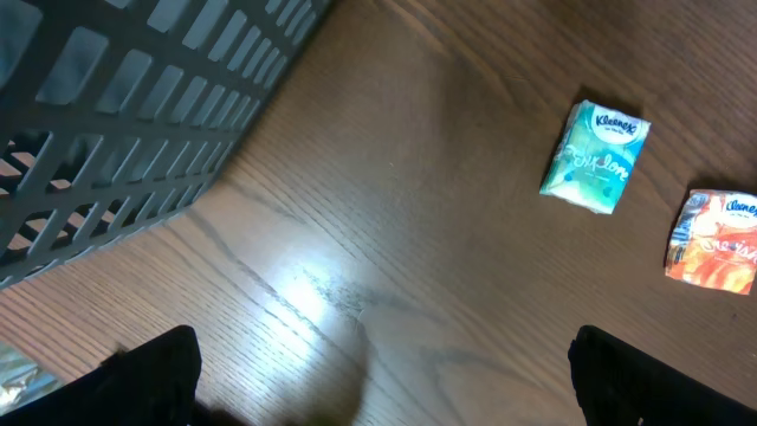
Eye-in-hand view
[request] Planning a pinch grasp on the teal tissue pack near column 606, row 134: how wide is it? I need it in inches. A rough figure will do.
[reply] 2 inches.
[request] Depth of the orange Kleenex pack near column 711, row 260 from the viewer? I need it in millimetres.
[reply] 287 millimetres.
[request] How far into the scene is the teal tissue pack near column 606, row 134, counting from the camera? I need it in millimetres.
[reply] 280 millimetres.
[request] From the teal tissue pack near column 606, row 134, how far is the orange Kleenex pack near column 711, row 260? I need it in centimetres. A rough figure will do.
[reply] 13 centimetres.
